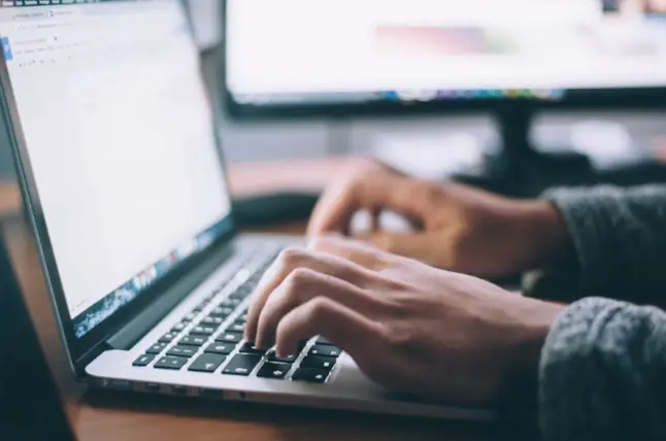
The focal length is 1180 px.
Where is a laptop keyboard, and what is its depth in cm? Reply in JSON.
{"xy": [228, 343], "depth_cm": 68.2}
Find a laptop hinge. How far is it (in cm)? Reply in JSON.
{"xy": [168, 301], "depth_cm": 75.8}
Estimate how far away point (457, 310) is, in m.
0.65
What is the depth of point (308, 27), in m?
1.01
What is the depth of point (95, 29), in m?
0.76
